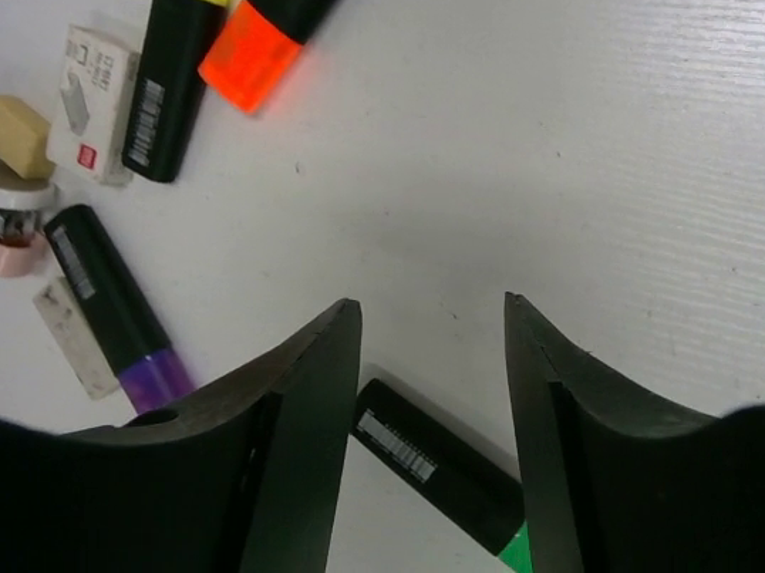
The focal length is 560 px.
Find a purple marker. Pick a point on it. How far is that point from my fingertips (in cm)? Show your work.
Where the fingertips would meet: pixel (432, 308), depth: about 14.9 cm
Purple marker: pixel (131, 337), depth: about 22.9 cm
Ahead = object depth - fingertip depth = 22.9 - 14.9 = 8.0 cm
Right of the fingertips: about -12.6 cm
Down from the fingertips: about 2.3 cm
Distance = sqrt(ahead^2 + right^2 + down^2) = sqrt(8.0^2 + (-12.6)^2 + 2.3^2) = 15.1 cm
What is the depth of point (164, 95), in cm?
20.7
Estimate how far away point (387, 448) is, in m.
0.201
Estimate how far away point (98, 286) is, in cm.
23.0
